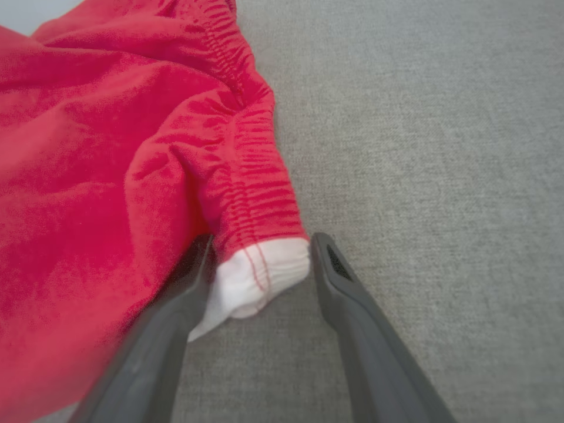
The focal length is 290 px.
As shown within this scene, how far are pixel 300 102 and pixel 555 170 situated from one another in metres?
0.097

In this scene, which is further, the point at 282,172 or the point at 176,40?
the point at 176,40

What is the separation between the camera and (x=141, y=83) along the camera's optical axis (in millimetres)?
114

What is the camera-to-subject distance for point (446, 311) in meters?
0.082

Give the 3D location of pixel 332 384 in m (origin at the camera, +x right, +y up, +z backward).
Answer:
(0.013, -0.046, -0.077)

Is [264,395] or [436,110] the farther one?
[436,110]

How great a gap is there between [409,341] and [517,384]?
0.028 meters

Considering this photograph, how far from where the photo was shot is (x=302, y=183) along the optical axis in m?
0.105

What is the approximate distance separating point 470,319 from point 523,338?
1.4 cm

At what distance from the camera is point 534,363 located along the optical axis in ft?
0.246

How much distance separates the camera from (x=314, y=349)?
3.17 inches

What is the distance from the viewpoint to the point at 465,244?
0.090 metres

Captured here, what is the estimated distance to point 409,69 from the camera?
0.129 m

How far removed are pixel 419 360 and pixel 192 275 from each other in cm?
6.7

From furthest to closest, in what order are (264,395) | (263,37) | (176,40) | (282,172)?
1. (263,37)
2. (176,40)
3. (282,172)
4. (264,395)

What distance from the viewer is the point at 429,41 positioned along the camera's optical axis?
0.139 m

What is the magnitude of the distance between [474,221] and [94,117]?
0.140 metres

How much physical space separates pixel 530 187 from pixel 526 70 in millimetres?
65

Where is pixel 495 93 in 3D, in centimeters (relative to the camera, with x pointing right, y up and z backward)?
(8.9, 4.9, -11.9)

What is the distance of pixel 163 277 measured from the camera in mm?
82

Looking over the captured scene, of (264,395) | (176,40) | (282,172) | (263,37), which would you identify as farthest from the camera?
(263,37)

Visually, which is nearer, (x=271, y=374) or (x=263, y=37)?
(x=271, y=374)

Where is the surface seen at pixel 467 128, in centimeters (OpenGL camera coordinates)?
(7.1, 3.2, -11.1)
